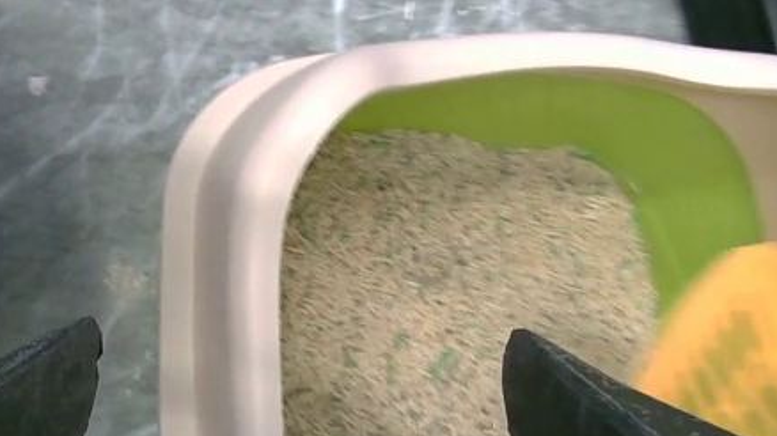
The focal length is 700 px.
The lateral move that lines the hand up with the litter box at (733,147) is 7.4 inches to the right.
The gripper's remaining advance to be level with the litter box is 6.2 inches.
